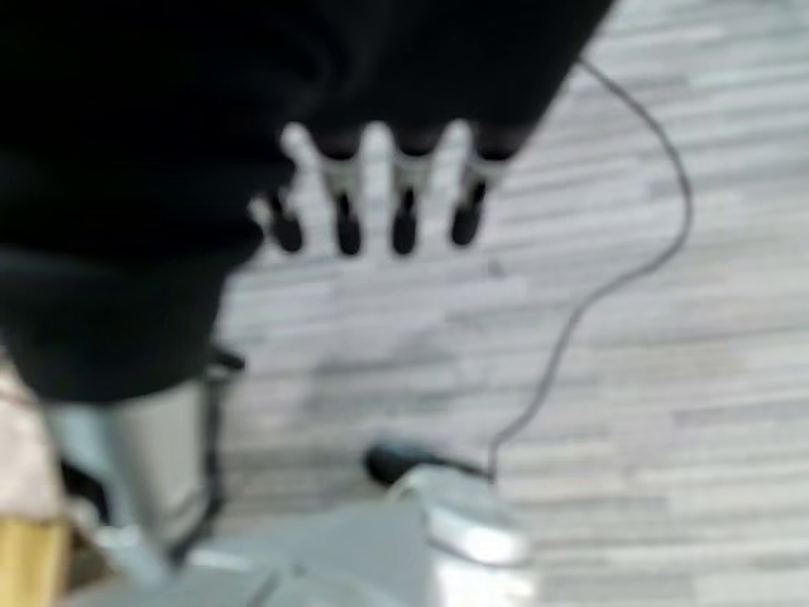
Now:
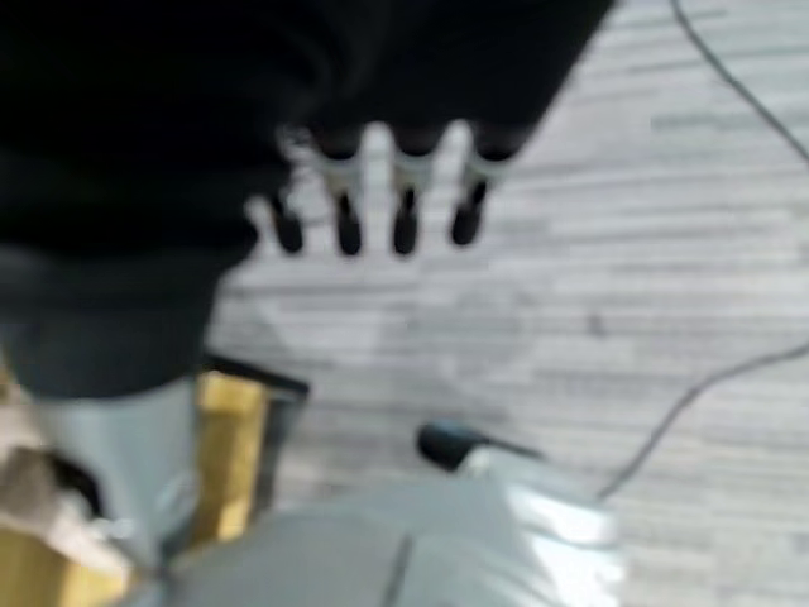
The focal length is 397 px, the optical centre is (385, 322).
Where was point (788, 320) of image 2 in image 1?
[643, 243]
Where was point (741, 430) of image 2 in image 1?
[619, 335]
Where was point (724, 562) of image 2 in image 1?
[623, 444]
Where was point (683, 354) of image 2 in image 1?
[567, 282]
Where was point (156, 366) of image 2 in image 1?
on the gripper
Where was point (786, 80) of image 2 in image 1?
[622, 55]
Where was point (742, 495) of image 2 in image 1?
[628, 387]
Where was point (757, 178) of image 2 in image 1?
[607, 135]
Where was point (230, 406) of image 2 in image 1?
hidden
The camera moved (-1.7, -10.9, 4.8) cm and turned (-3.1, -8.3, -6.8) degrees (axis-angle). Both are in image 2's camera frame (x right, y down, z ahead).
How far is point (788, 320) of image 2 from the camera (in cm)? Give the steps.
In image 1: (643, 243)
Lens distortion: small
With the camera's turn undone = (643, 243) rotated by (3.1, 8.3, 6.8) degrees = (748, 249)
Shift in y = 249 − 320 = -71 px
Pixels from centre = 249 − 322 = -73 px
Depth = (focal length × move down − pixels from centre × move ahead) / shift = (397 × (-10.9) − (-73) × 4.8) / (-71) = (-4327.3 − (-350.4)) / (-71) = -3976.9 / (-71) = 56.0 cm
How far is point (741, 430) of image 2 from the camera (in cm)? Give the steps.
In image 1: (619, 335)
Lens distortion: small
With the camera's turn undone = (619, 335) rotated by (3.1, 8.3, 6.8) degrees = (701, 348)
Shift in y = 348 − 430 = -82 px
Pixels from centre = 348 − 322 = 26 px
Depth = (focal length × move down − pixels from centre × move ahead) / shift = (397 × (-10.9) − 26 × 4.8) / (-82) = (-4327.3 − 124.8) / (-82) = -4452.1 / (-82) = 54.3 cm
